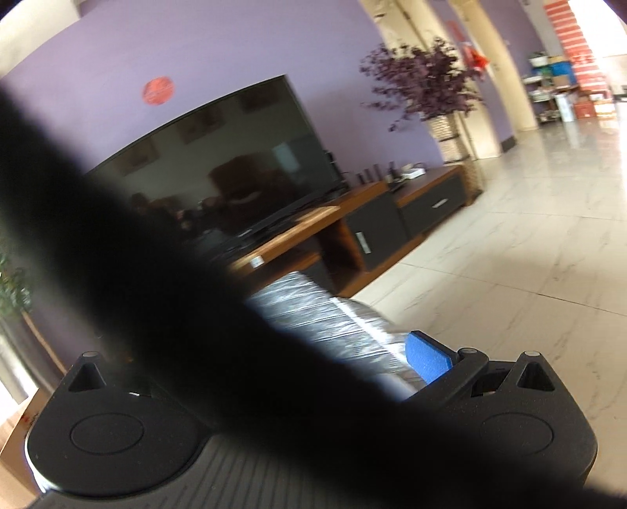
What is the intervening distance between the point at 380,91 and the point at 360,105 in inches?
7.04

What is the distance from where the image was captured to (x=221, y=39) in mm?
1244

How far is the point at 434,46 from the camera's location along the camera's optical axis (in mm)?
1200

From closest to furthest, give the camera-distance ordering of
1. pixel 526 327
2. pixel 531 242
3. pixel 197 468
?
pixel 197 468
pixel 526 327
pixel 531 242

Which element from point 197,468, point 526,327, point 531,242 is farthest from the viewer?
point 531,242

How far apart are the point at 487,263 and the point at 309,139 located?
3.084 ft

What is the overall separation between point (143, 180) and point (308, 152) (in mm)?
744

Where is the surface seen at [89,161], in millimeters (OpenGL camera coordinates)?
(-1146, 543, -1118)

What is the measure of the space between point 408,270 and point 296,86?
1184 mm

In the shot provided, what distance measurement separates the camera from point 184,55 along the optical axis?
46.99 inches

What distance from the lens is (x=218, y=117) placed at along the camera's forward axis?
109.0 centimetres

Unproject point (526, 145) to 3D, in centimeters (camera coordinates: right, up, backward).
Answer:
(207.0, 116.8, -205.5)

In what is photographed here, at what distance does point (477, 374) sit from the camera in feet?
0.25

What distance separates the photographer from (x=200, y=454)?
4.3 centimetres

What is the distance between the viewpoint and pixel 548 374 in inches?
2.55

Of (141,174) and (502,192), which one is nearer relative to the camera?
(141,174)

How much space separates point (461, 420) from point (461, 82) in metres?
1.80

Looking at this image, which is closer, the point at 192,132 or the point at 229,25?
the point at 192,132

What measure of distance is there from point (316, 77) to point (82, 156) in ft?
4.55

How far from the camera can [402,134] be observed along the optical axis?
1.70 m

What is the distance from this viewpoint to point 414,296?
1.04 m

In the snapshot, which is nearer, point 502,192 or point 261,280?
point 261,280

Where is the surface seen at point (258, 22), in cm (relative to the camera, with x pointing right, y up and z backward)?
(-31.5, 148.3, -128.8)
